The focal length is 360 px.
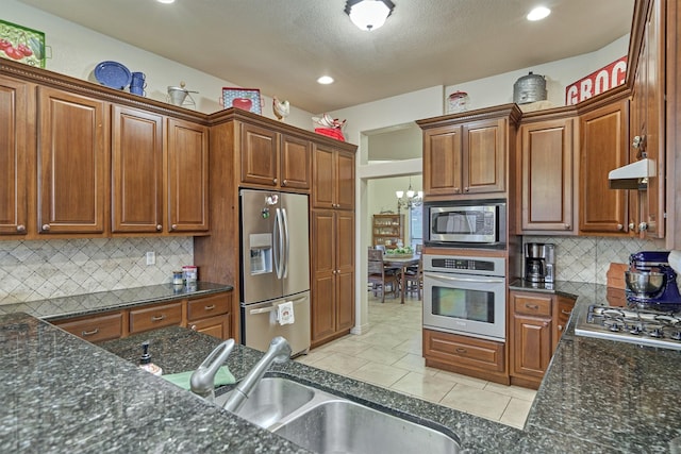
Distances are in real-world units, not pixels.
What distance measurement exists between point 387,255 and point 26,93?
6.04 meters

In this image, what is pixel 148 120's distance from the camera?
9.62 feet

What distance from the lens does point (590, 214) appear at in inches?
118

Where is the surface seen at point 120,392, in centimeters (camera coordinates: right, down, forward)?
(-46, 35, 75)

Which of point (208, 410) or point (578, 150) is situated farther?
point (578, 150)

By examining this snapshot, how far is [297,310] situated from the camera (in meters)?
3.69

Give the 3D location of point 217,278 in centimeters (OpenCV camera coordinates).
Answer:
(-113, 47, 329)

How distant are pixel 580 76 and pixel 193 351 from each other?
3949 millimetres

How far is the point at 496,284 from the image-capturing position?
3193mm

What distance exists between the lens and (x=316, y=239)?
4008 mm

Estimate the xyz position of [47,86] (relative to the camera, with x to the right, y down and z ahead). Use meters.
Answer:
(-1.97, -0.95, 2.41)

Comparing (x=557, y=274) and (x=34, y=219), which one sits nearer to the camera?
(x=34, y=219)

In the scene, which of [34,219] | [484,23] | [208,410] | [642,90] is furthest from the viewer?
[484,23]

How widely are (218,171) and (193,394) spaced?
281 cm

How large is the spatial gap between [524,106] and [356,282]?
108 inches

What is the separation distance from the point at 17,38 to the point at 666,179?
3510 mm

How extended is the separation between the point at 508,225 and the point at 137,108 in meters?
3.26

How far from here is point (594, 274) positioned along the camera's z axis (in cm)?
328

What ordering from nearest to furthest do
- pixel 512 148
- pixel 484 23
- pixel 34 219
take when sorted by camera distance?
1. pixel 34 219
2. pixel 484 23
3. pixel 512 148

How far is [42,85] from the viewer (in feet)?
7.85

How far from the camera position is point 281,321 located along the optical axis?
3.45 metres

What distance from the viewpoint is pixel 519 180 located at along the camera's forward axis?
11.1 feet

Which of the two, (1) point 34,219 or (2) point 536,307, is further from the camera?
(2) point 536,307
